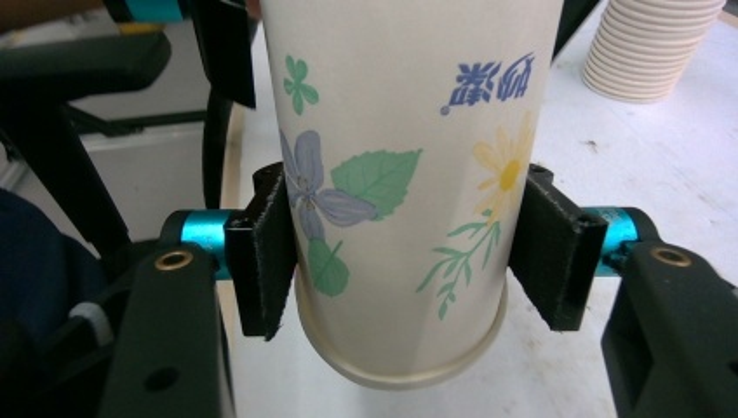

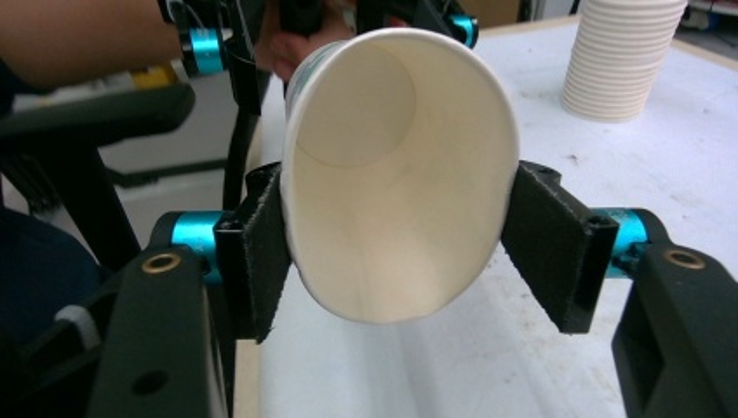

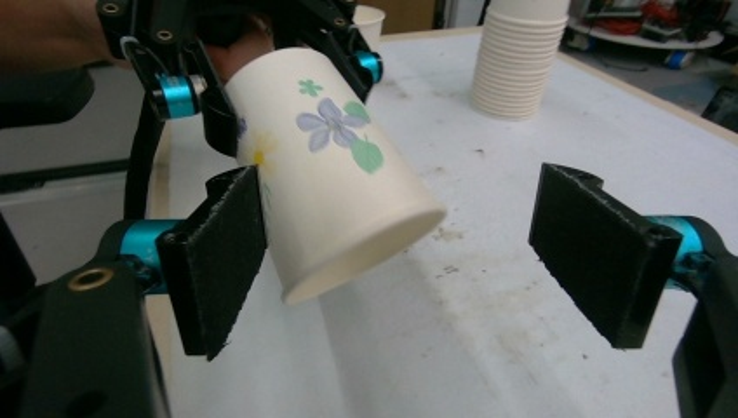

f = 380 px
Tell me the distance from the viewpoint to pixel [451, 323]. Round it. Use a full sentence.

Pixel [451, 323] lies at roughly 21 centimetres from the camera.

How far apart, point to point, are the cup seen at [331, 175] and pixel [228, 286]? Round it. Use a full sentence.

The real-world distance between the cup seen at [331, 175] and pixel [228, 286] is approximately 5 centimetres.

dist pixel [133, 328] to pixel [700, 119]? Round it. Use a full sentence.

The real-world distance between pixel [133, 328] and pixel [700, 119] is approximately 53 centimetres.

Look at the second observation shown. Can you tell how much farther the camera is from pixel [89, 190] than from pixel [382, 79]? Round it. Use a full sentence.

The depth of pixel [89, 190] minus the depth of pixel [382, 79] comes out to 32 centimetres.

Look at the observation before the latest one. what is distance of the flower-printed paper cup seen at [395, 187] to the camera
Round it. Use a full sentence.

The flower-printed paper cup seen at [395, 187] sits 13 centimetres from the camera.

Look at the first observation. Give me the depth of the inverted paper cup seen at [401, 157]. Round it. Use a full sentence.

The range from the camera to the inverted paper cup seen at [401, 157] is 7 centimetres.

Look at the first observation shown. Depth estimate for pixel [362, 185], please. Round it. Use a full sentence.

Measured from the camera, pixel [362, 185] is 7 centimetres away.

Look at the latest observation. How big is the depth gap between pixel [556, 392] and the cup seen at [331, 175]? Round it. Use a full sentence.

Pixel [556, 392] is more remote from the camera than the cup seen at [331, 175] by 6 centimetres.

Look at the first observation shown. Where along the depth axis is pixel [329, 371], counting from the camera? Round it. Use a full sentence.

The camera is separated from pixel [329, 371] by 18 centimetres.

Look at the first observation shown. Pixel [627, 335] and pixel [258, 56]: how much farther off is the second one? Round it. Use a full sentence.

The depth gap between pixel [627, 335] and the farther pixel [258, 56] is 33 centimetres.

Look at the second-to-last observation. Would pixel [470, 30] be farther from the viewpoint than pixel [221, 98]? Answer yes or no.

No.

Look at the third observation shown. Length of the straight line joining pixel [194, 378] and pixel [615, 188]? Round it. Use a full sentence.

Between pixel [194, 378] and pixel [615, 188], the distance is 32 centimetres.

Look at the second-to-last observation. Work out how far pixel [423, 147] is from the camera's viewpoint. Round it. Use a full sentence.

Relative to the camera, pixel [423, 147] sits at a depth of 13 centimetres.

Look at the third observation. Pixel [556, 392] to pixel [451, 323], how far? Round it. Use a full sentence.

A straight line from pixel [556, 392] to pixel [451, 323] would be 6 centimetres long.

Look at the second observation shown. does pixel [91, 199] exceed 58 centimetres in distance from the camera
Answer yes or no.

No.

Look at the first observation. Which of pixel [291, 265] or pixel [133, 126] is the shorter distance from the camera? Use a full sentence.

Measured from the camera, the closer of pixel [291, 265] and pixel [133, 126] is pixel [291, 265].

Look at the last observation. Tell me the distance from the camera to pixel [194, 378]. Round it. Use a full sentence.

Pixel [194, 378] has a depth from the camera of 18 centimetres.

